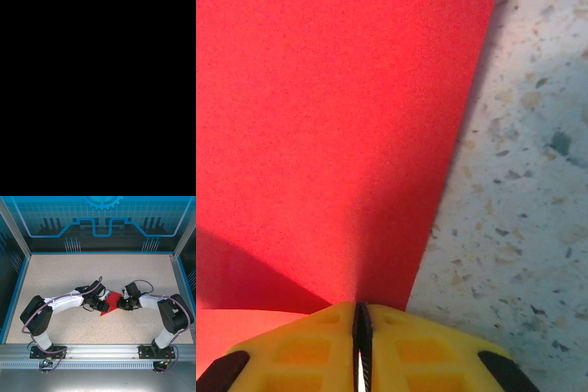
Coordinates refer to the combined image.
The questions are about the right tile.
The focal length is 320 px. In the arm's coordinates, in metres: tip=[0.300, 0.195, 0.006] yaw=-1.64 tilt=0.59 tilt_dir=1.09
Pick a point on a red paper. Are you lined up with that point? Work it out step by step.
Red paper: at (309, 139)
Going straight down, the gripper lands at: (362, 318)
Gap right in the picture ≈ -0.015 m
Gap up in the picture ≈ 0.051 m
Picture right, in the arm's axes = (cos(yaw), sin(yaw)) = (cos(-1.64), sin(-1.64)) = (-0.069, -0.998)
Picture up, in the arm's axes = (-sin(yaw), cos(yaw)) = (0.998, -0.069)
Move = gap right · picture right + gap up · picture up = -0.015 · (-0.069, -0.998) + 0.051 · (0.998, -0.069) = (0.052, 0.011) m
Goal = tip + move = (0.300, 0.195) + (0.052, 0.011) = (0.352, 0.206) m
Length of the move = √(0.052² + 0.011²) = 0.053 m
Lined up (within 0.02 m)? 0.053 ≥ 0.02, so no
